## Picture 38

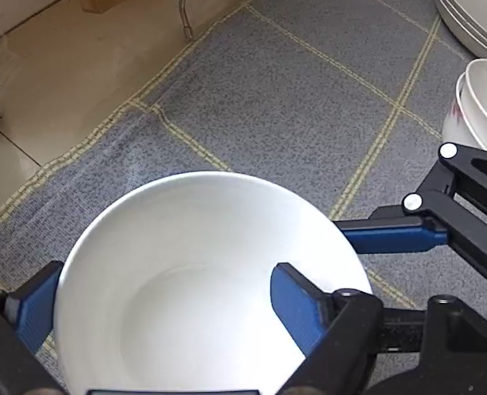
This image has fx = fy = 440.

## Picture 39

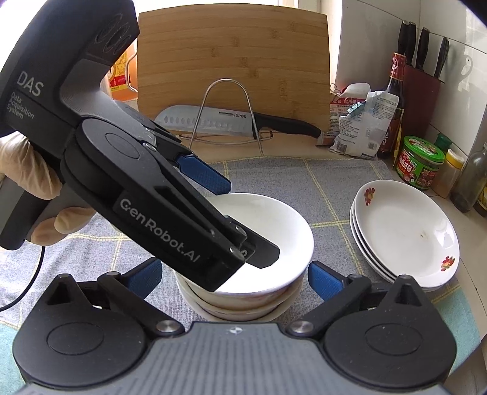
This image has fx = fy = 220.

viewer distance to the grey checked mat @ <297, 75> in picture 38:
34 centimeters
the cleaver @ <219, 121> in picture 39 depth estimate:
37 centimeters
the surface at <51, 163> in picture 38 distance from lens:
25 centimeters
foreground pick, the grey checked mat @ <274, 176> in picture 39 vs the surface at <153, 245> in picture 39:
the surface at <153, 245> in picture 39
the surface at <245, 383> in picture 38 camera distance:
16 centimeters
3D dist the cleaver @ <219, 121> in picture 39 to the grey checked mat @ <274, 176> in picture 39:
13 centimeters
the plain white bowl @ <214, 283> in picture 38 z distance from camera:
17 centimeters
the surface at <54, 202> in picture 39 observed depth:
10 centimeters
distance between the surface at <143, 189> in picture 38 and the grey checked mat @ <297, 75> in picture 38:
22 centimeters
